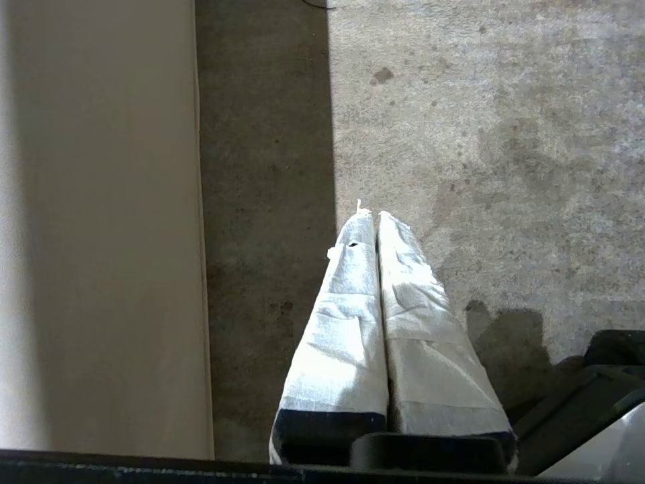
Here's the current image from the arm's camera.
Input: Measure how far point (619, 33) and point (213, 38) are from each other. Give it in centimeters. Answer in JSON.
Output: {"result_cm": 52.6}
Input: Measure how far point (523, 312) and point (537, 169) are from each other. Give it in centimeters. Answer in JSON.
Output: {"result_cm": 18.9}
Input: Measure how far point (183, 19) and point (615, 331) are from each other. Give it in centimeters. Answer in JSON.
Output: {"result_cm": 61.4}
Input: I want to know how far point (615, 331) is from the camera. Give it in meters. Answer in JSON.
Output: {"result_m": 0.548}
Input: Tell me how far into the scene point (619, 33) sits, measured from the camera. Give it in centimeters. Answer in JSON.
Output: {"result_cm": 54.4}
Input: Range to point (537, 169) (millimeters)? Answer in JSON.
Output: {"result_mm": 555}
